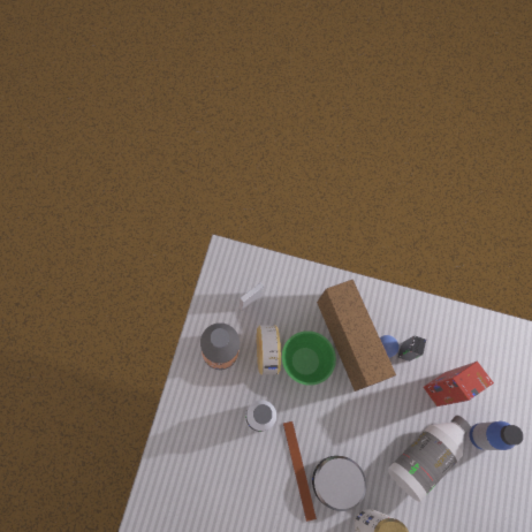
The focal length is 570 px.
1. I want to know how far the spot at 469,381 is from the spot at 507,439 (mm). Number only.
105
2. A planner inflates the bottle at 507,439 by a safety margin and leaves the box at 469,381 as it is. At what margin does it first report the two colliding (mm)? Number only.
58
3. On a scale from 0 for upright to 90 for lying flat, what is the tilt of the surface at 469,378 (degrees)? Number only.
90
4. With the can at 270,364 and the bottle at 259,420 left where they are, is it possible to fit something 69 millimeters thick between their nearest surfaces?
no
